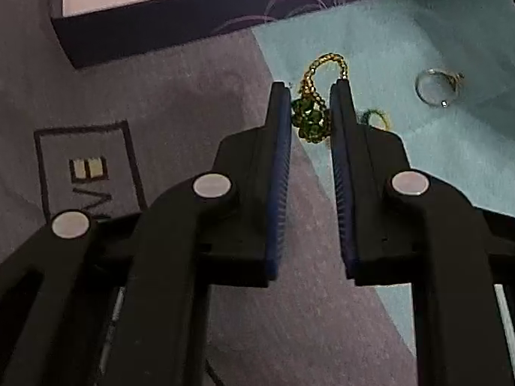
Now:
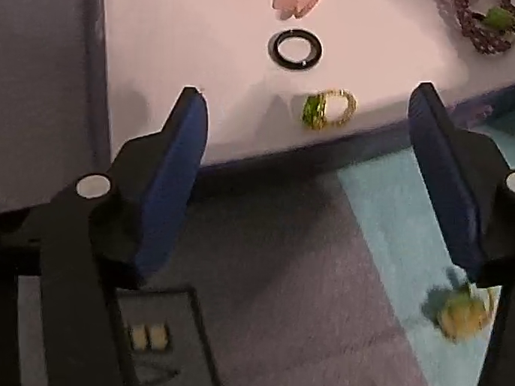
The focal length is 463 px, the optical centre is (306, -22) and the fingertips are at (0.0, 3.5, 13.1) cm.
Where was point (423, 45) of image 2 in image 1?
out of view
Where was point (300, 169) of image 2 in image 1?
[217, 24]
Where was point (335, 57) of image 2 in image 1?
out of view
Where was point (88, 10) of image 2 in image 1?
out of view
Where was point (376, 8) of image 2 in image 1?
out of view
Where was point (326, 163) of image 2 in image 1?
[239, 18]
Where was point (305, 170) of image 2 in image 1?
[222, 25]
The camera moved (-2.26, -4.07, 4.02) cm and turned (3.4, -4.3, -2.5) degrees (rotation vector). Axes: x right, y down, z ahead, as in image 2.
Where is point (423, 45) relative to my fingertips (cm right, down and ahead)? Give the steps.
Same point in image 1: out of view, so can't triangulate
Depth by eye ≈ 21.8 cm
Right of the camera ≈ 5.7 cm
Down from the camera ≈ 3.2 cm
From the fingertips = (right, down, depth) - fingertips = (5.7, 3.2, 21.8) - (0.0, 3.5, 13.1) = (5.7, -0.3, 8.7) cm
Would closing now pinch that exact spot? no
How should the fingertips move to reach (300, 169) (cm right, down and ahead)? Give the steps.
Same point in image 1: (217, 24)
Lens distortion: too large to triangulate
Depth by eye ≈ 15.3 cm
Right of the camera ≈ -0.2 cm
Down from the camera ≈ 6.7 cm
From the fingertips = (right, down, depth) - fingertips = (-0.2, 6.7, 15.3) - (0.0, 3.5, 13.1) = (-0.2, 3.2, 2.2) cm
Would closing now pinch that exact spot? no
